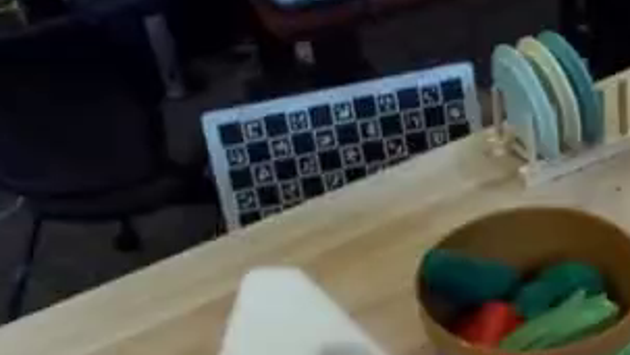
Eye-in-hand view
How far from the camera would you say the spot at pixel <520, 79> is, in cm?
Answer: 65.5 centimeters
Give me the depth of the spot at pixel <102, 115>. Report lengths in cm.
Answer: 172.0 centimeters
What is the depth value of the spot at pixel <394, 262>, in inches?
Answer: 25.1 inches
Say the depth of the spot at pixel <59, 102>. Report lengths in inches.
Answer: 67.9 inches
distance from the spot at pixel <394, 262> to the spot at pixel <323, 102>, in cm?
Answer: 113.7 centimeters
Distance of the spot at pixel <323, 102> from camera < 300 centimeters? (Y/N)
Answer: Y
